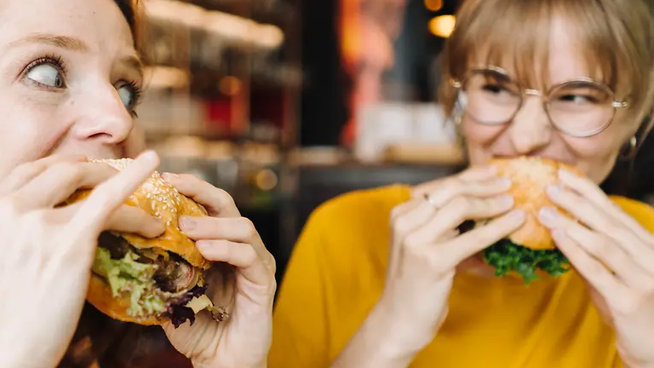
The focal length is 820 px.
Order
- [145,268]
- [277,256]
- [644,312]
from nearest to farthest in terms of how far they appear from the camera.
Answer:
[145,268], [644,312], [277,256]

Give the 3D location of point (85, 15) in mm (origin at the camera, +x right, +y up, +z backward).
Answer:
(-343, 239, -1127)

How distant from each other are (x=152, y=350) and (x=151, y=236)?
144 inches

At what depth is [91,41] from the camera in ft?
3.68

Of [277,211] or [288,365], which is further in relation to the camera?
[277,211]

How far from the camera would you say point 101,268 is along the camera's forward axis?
1.07 meters

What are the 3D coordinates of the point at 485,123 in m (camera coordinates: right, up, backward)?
(0.33, 0.13, -1.72)

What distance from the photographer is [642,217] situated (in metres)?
1.95

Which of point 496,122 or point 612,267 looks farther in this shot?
point 496,122

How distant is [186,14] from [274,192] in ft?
6.47

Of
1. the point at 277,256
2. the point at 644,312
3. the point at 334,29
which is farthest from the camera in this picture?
the point at 334,29

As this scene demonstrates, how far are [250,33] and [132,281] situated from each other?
25.5ft

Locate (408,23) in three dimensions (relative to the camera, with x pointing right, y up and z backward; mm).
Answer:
(753, 1504, -7666)

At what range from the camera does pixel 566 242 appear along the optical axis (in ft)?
4.77

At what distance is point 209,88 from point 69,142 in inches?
273

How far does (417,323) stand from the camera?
1.36 m

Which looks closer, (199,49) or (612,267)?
(612,267)

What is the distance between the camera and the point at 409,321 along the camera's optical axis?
1354 millimetres

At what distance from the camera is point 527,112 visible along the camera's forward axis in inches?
66.2

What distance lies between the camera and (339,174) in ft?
16.7

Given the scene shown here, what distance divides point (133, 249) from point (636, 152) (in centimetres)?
132

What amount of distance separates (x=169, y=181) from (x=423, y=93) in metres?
6.43

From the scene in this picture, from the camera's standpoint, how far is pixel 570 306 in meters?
1.80
